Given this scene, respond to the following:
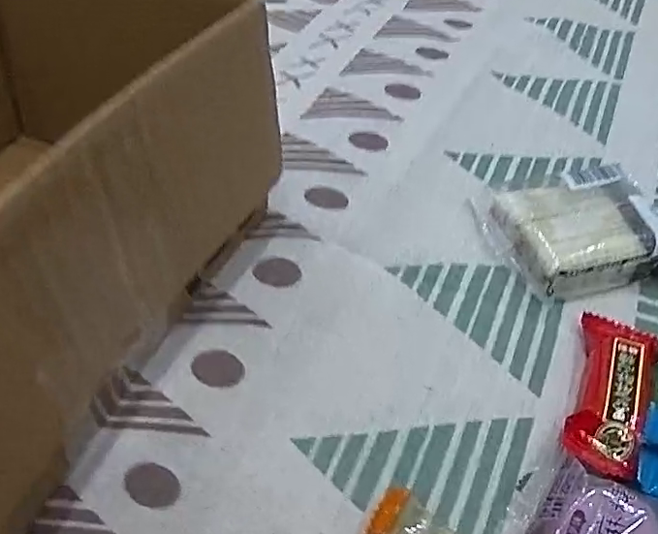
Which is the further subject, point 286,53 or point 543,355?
point 286,53

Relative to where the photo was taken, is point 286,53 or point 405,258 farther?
point 286,53

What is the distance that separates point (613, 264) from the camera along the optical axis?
0.893 feet

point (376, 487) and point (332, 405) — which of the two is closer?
point (376, 487)

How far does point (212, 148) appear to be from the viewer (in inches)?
8.95

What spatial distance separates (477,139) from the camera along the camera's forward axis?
0.343m

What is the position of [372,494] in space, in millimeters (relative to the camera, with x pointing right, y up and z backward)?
(13, -70, -214)

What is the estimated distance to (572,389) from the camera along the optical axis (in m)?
0.245

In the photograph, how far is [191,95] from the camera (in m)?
0.210

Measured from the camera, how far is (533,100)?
373 mm

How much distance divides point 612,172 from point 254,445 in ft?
0.640

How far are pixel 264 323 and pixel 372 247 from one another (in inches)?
2.24

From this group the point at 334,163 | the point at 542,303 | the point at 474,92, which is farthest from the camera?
the point at 474,92

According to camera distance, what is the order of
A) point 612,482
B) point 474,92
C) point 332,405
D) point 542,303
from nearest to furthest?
1. point 612,482
2. point 332,405
3. point 542,303
4. point 474,92

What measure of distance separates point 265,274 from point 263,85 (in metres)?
0.072

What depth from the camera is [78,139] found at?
0.565ft

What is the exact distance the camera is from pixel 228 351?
0.819 ft

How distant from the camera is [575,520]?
0.190m

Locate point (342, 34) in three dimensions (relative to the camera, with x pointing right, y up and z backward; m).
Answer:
(0.004, 0.139, -0.417)

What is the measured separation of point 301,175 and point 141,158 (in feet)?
0.407

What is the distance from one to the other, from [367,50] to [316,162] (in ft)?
0.362

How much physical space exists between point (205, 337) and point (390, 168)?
12.1 centimetres

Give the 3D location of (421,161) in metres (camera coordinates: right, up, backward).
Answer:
(0.041, 0.049, -0.328)
